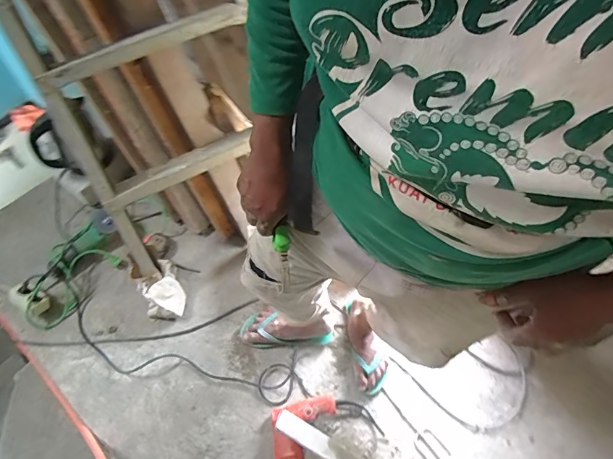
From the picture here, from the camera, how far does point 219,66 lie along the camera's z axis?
1.278 metres

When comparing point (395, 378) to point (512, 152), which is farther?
point (395, 378)

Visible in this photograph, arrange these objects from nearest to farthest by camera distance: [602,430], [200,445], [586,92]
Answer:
1. [586,92]
2. [200,445]
3. [602,430]

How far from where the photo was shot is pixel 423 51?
209mm

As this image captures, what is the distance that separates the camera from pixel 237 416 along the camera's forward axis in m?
1.082

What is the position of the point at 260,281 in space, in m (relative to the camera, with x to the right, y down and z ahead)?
(-0.084, 0.092, 0.726)

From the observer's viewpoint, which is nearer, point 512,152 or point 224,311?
point 512,152

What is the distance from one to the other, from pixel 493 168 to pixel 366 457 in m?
1.057

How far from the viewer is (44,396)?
47.39 inches

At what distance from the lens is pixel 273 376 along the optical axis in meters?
1.136

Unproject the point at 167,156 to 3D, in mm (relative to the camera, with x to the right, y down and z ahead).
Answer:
(-404, -211, 1151)

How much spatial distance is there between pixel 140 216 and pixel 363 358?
83.9cm

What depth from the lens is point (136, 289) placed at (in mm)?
1193

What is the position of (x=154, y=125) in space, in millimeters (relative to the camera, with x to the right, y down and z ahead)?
(-397, -270, 1032)

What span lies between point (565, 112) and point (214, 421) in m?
1.104

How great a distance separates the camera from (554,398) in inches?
47.44

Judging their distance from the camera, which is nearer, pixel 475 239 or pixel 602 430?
pixel 475 239

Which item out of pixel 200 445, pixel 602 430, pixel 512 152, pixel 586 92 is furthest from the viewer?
pixel 602 430

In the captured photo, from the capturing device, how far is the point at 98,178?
3.113ft

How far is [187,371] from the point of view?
3.702 feet

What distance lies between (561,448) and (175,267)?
117.1cm

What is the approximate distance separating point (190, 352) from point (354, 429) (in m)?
0.493

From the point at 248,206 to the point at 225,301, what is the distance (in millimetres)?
739
